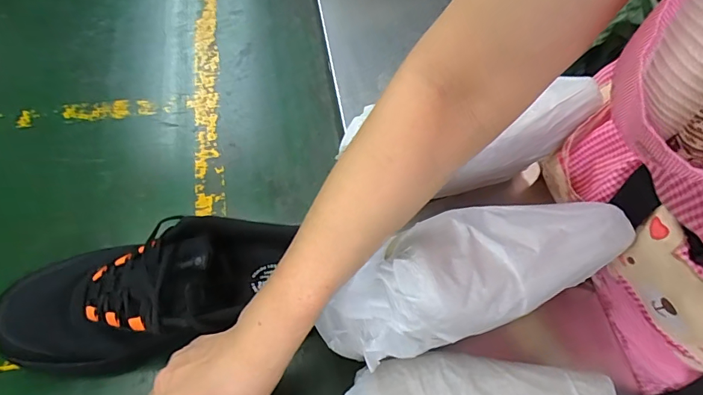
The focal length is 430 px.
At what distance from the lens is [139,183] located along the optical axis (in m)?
0.531

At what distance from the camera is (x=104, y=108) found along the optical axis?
587 millimetres

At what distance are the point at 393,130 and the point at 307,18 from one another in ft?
1.597

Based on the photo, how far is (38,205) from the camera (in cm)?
51.5

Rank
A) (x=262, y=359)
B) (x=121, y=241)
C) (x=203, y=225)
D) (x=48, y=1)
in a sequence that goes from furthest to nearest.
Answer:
(x=48, y=1) → (x=121, y=241) → (x=203, y=225) → (x=262, y=359)

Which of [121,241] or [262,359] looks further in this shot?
[121,241]

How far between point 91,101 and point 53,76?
0.086 meters

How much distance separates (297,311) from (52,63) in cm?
60.5

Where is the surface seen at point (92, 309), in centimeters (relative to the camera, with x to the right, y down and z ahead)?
(-22.3, 9.6, 37.1)

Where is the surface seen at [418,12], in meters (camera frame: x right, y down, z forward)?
(0.119, -0.331, 0.768)

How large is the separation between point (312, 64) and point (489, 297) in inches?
17.62

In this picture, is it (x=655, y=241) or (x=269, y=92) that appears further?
(x=269, y=92)

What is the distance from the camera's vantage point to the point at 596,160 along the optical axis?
0.389 m

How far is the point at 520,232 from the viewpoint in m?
0.344

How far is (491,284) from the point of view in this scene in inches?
12.48

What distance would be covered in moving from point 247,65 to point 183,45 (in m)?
0.110

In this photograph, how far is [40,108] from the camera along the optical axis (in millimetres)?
590

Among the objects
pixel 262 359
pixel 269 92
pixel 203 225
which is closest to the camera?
pixel 262 359

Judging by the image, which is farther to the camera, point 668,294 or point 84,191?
point 84,191

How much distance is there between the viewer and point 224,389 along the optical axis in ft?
0.893

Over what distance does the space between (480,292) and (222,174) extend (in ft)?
1.171

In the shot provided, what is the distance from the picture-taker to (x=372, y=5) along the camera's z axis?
75.0 cm

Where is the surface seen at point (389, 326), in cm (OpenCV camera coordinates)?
(2.9, 9.8, 32.5)
